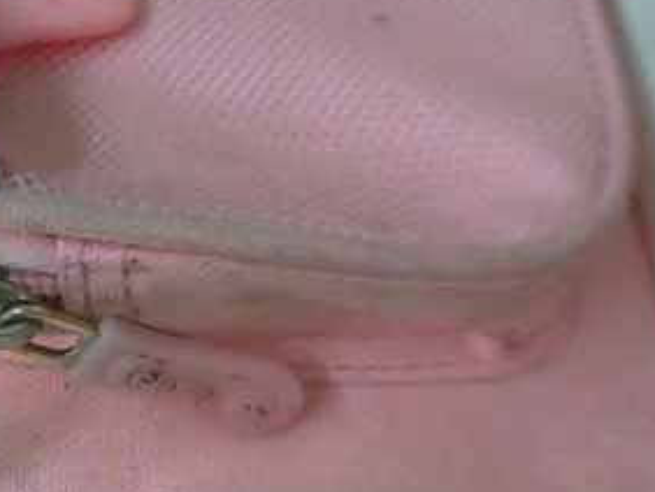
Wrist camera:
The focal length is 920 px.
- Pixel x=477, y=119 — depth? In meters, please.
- It's about 0.144 m away.
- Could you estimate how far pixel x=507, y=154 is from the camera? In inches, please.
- Roughly 5.6 in from the viewpoint.
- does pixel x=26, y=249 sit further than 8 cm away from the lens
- Yes
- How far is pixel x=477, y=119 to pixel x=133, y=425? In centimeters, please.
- Close to 6.9 cm.
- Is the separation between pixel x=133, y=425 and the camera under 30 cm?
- Yes
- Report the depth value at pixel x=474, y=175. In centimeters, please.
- Approximately 14.0 cm.
